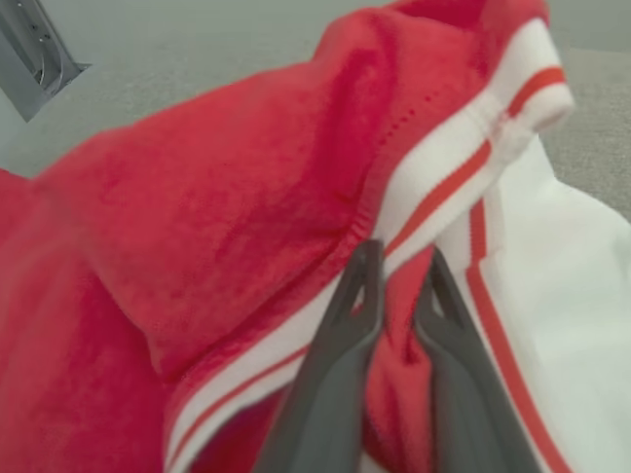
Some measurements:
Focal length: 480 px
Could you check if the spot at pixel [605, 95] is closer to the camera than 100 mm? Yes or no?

no

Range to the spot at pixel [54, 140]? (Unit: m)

~0.264 m

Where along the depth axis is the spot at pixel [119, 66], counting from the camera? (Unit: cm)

~30.8 cm

